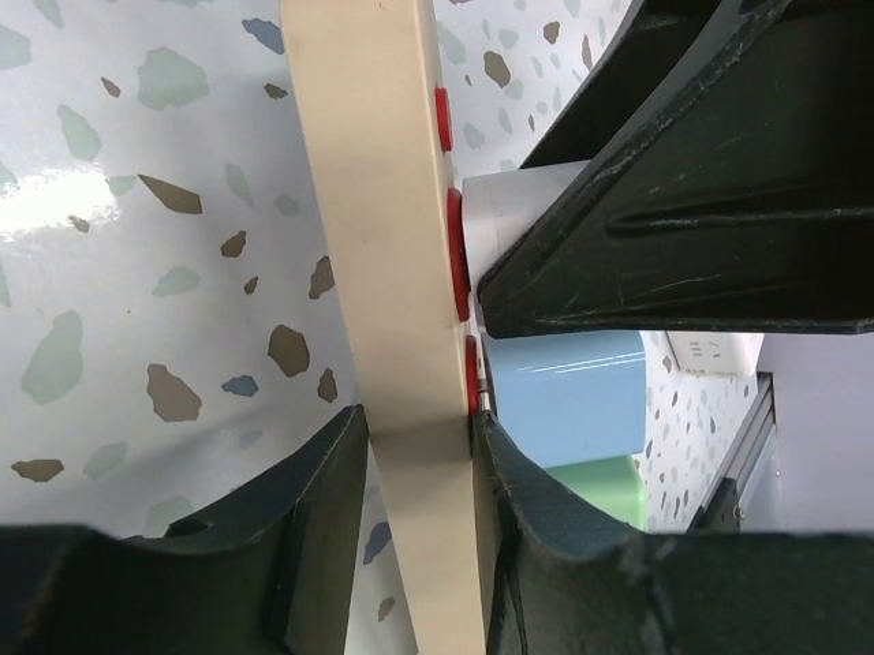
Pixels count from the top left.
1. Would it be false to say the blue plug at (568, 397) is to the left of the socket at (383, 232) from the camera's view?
yes
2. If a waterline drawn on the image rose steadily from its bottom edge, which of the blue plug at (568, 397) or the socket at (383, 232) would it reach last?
the socket
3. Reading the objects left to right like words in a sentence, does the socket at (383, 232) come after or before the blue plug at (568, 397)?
before
